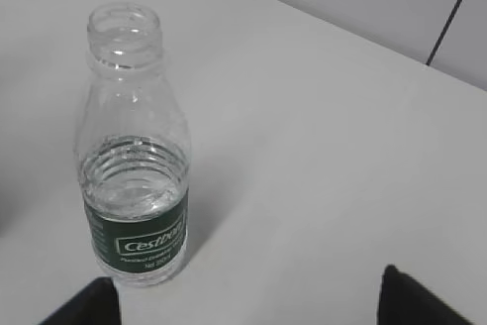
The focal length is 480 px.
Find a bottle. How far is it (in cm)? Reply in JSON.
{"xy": [135, 182], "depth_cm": 23.7}
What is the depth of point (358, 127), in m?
0.433
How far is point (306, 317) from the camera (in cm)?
31.3
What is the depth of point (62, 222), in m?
0.331
